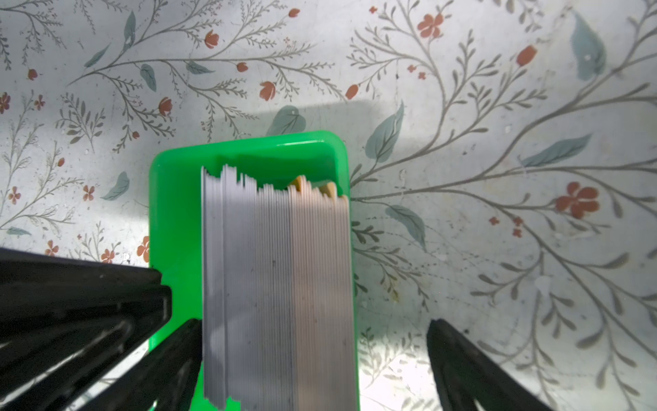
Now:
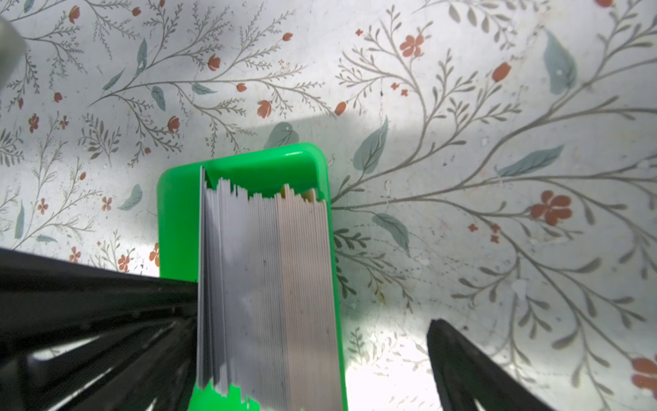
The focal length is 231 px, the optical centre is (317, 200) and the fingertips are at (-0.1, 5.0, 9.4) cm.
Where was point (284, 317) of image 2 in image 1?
[295, 325]
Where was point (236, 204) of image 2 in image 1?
[243, 197]
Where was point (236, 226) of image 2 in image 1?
[242, 221]
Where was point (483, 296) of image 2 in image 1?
[504, 293]
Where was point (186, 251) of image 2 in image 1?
[181, 246]
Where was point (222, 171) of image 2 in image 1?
[224, 157]
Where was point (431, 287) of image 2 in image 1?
[449, 284]
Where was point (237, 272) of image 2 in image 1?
[241, 273]
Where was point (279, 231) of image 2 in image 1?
[292, 228]
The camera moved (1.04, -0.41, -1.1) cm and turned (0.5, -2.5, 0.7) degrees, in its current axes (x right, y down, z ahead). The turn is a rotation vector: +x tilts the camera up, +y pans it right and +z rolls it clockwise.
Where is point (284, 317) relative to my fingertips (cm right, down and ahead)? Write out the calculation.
In image 1: (295, 325)
Lens distortion: small
Without the rotation = (295, 325) rotated by (-0.5, 2.5, -0.7) degrees = (307, 327)
Shift in x = 307 - 284 = 23 px
Pixels from centre = 307 - 317 = -10 px
Depth = (focal length × move right - pixels from centre × move ahead) / shift = (231 × 1.04 - (-10) × (-1.1)) / 23 = (240.24 - 11) / 23 = 229.24 / 23 = 10.0 cm
Right of the camera ≈ -1.4 cm
Down from the camera ≈ 4.7 cm
Offset = (right, down, depth) - fingertips = (-1.4, 4.7, 10.0) - (-0.1, 5.0, 9.4) = (-1.3, -0.3, 0.6) cm
Is that point where the fingertips would close? maybe
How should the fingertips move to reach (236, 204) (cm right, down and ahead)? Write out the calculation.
In image 1: (243, 197)
Lens distortion: small
Without the rotation = (243, 197) rotated by (-0.5, 2.5, -0.7) degrees = (254, 200)
Shift in x = 254 - 236 = 18 px
Pixels from centre = 254 - 317 = -63 px
Depth = (focal length × move right - pixels from centre × move ahead) / shift = (231 × 1.04 - (-63) × (-1.1)) / 18 = (240.24 - 69.3) / 18 = 170.94 / 18 = 9.5 cm
Right of the camera = (x - centre x) × depth / focal length = (236 - 317) × 9.5 / 231 = -3.3 cm
Down from the camera = (y - centre y) × depth / focal length = (204 - 200) × 9.5 / 231 = 0.2 cm
Offset = (right, down, depth) - fingertips = (-3.3, 0.2, 9.5) - (-0.1, 5.0, 9.4) = (-3.2, -4.8, 0.1) cm
Is that point where the fingertips would close? no
